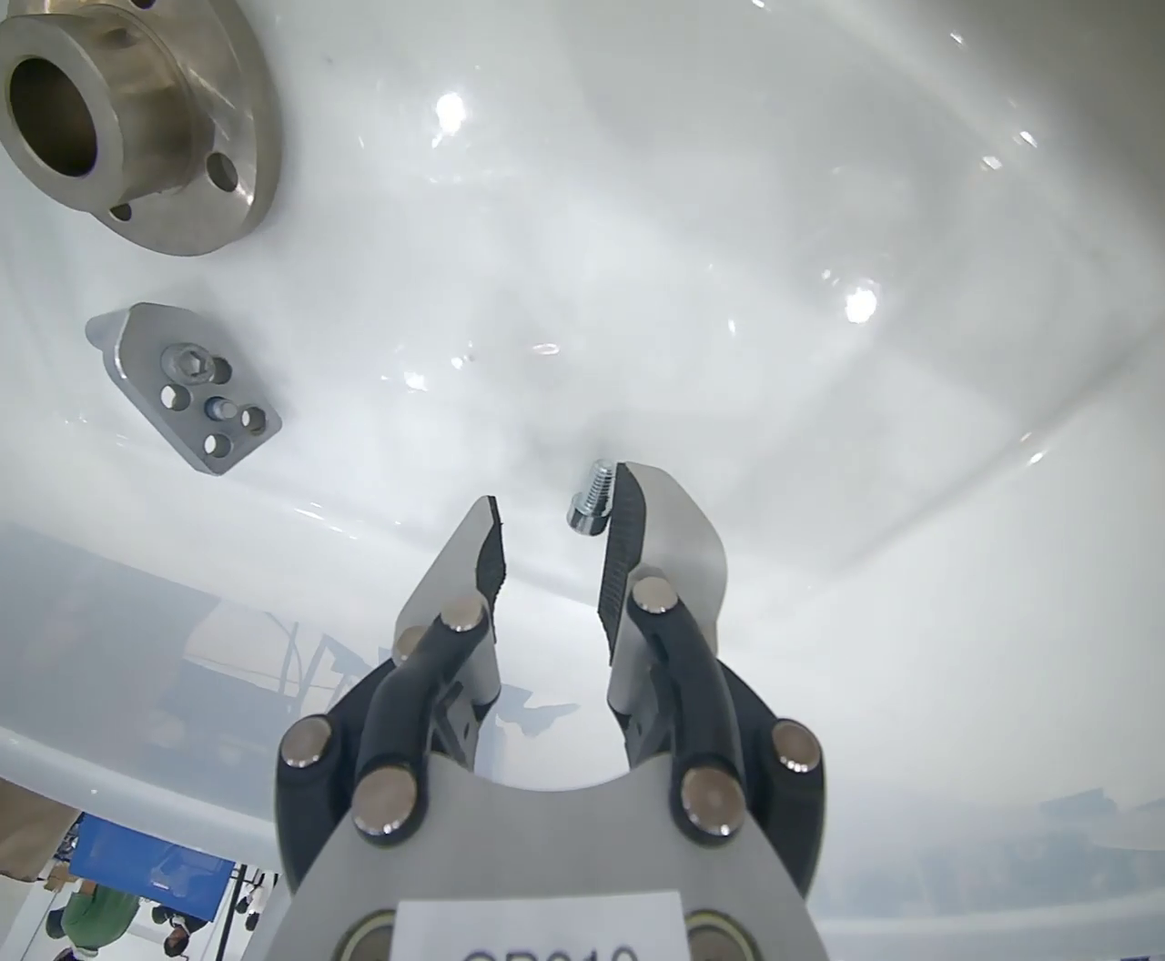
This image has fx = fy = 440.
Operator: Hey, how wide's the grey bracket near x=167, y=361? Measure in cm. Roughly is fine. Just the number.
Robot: 3
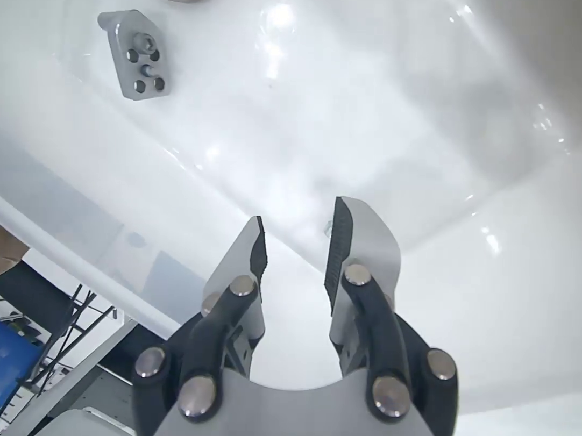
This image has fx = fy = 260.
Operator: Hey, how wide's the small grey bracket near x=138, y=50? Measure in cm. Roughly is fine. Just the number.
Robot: 3
